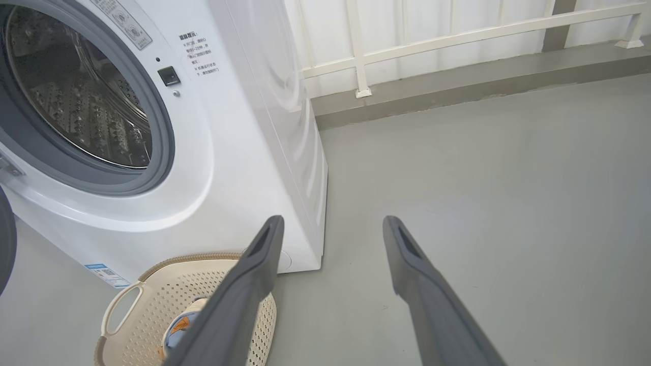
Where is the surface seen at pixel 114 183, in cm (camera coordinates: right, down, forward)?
(-38.2, -0.1, 44.7)

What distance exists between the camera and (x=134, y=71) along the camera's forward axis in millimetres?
315

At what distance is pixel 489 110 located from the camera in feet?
3.073

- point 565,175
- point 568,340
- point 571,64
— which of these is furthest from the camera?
point 571,64

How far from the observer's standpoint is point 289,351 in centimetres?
45.5

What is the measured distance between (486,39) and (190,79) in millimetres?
1285

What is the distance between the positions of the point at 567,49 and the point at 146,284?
1.710 m

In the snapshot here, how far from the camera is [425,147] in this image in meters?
0.849

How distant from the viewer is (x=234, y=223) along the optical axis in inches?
18.22

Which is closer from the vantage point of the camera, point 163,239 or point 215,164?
point 215,164

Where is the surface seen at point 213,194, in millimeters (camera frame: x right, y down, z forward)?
(-185, 19, 420)

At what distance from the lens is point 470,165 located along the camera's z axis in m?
0.722

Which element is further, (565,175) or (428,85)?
(428,85)

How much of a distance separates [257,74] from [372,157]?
586 mm

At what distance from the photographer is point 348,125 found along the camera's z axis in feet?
3.666

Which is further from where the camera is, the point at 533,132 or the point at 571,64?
the point at 571,64

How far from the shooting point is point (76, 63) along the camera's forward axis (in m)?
0.508

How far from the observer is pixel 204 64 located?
0.969 feet

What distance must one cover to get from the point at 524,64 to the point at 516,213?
841 millimetres

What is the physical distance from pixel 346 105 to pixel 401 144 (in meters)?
0.329

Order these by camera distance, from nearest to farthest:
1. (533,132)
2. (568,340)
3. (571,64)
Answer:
(568,340) → (533,132) → (571,64)

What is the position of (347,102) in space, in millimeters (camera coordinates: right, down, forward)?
(101, -358, 1118)

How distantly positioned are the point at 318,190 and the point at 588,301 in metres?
0.548
